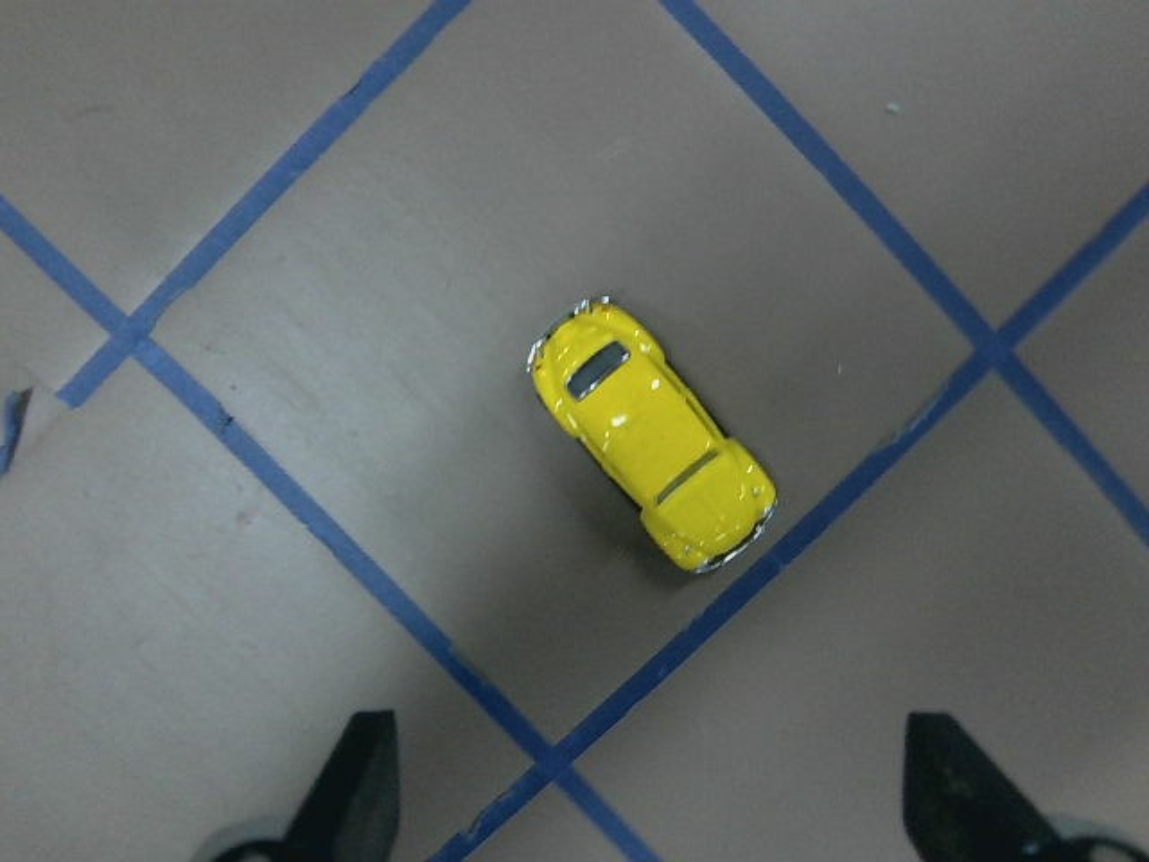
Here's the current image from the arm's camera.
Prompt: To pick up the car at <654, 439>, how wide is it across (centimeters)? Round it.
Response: 4 centimeters

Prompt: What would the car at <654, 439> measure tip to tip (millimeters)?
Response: 112 millimeters

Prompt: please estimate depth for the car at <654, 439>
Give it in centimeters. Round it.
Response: 30 centimeters

